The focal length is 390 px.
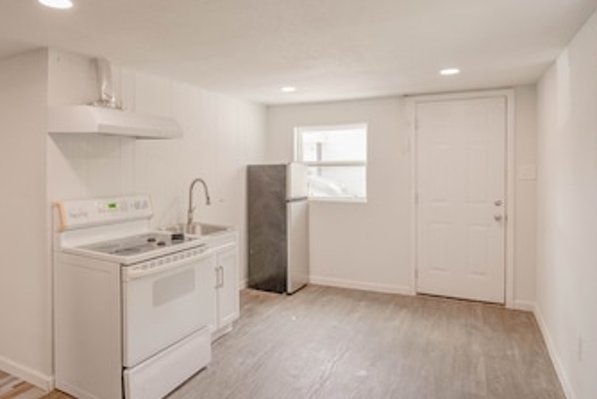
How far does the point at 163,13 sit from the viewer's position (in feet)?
6.34

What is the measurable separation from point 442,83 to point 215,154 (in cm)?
249

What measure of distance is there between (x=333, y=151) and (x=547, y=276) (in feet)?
8.54

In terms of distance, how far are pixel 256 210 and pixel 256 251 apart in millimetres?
508

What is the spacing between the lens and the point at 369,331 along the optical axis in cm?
376

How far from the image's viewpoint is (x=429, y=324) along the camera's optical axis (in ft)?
13.1

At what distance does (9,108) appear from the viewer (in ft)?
8.43

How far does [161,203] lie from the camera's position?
359 centimetres

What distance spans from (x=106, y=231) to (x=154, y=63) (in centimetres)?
140

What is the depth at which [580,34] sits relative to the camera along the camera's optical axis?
2515mm

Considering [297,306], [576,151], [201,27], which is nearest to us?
[201,27]

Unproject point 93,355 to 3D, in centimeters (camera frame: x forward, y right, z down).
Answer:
(240, -135, 99)

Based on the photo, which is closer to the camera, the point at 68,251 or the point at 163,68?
the point at 68,251

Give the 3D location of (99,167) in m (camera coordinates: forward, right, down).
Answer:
(2.88, -1.61, -0.26)

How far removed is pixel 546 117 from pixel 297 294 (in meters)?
3.07

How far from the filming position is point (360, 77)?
3.67 metres

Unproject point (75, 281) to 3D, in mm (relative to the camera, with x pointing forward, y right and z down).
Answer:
(2463, -1522, 544)

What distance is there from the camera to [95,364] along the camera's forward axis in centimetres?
240

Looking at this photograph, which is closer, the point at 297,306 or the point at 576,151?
the point at 576,151

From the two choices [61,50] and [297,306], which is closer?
[61,50]

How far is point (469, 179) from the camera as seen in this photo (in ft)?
15.0

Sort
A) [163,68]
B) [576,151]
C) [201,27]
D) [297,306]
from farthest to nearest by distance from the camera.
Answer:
[297,306]
[163,68]
[576,151]
[201,27]

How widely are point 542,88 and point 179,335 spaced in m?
3.89
